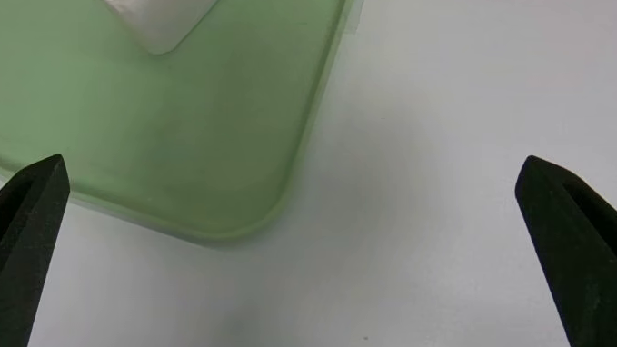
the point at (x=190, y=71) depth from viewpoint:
0.274 meters
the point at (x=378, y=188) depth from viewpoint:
0.262 meters
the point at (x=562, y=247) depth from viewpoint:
0.107 meters
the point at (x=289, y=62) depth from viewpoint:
0.273 meters
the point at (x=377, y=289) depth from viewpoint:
0.254 meters
